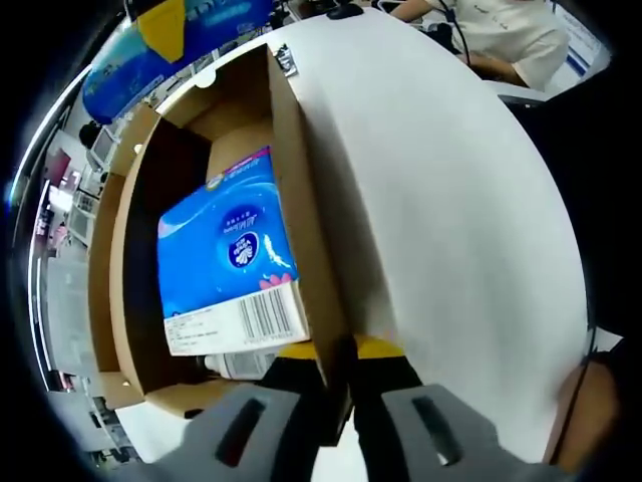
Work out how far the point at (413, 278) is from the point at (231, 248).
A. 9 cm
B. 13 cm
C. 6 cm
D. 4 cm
B
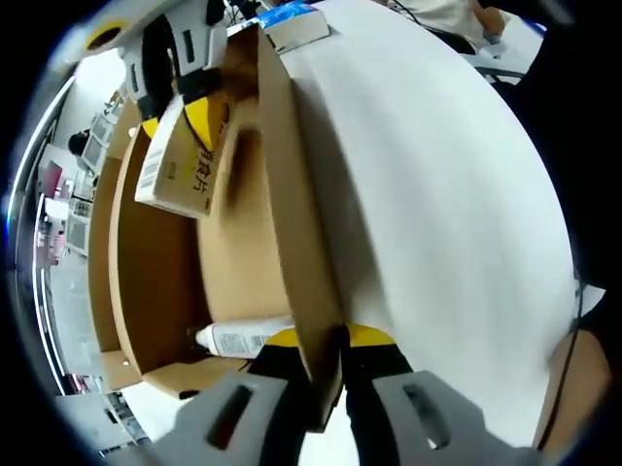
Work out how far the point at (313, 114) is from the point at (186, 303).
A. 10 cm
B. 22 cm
B
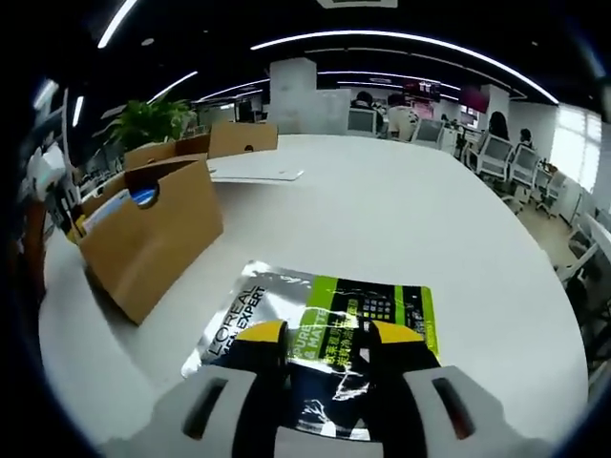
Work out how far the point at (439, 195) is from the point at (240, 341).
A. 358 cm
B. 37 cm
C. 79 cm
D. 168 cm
B
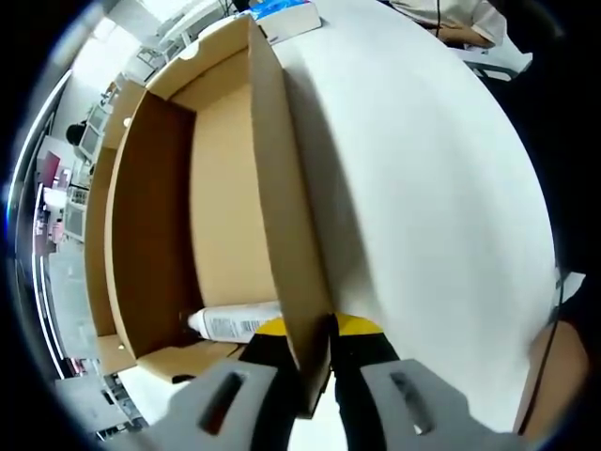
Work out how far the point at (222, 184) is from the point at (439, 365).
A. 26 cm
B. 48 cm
A
